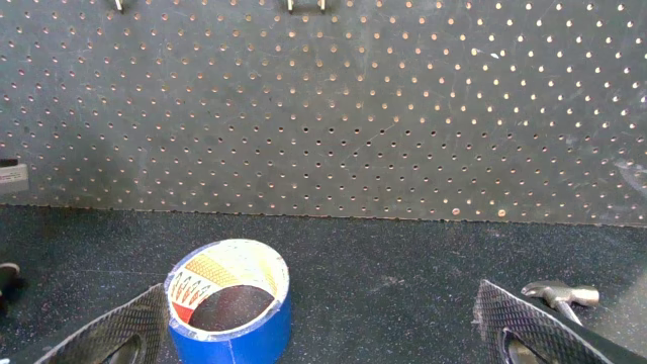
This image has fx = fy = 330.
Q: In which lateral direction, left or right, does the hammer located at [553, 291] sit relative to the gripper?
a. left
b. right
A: b
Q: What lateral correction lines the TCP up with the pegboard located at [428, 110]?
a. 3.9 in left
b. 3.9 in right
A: b
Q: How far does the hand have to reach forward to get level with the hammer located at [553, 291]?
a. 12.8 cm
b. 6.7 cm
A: a
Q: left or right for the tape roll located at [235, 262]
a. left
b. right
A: a
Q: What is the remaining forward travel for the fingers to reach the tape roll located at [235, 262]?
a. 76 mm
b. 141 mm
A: b
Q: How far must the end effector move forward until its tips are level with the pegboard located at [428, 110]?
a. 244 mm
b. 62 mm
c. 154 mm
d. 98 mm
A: a
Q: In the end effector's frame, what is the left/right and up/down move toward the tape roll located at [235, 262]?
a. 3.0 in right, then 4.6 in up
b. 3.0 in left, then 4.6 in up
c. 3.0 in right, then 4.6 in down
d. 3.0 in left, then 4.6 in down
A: d
